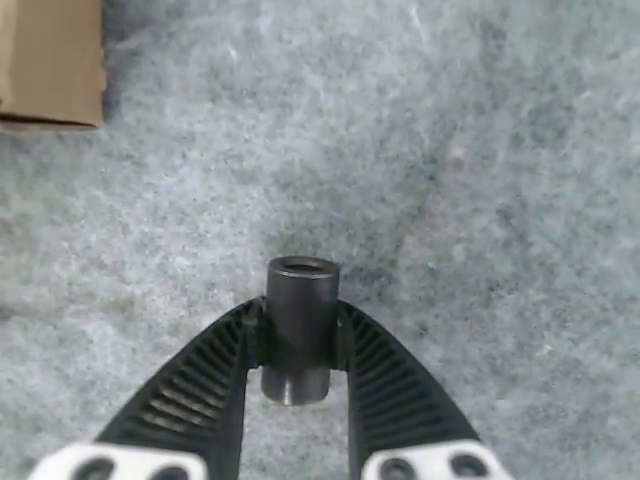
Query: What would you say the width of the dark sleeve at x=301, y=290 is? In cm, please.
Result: roughly 1.6 cm
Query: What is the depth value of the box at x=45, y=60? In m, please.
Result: roughly 0.102 m
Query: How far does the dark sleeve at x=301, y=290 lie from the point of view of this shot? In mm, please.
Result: roughly 111 mm
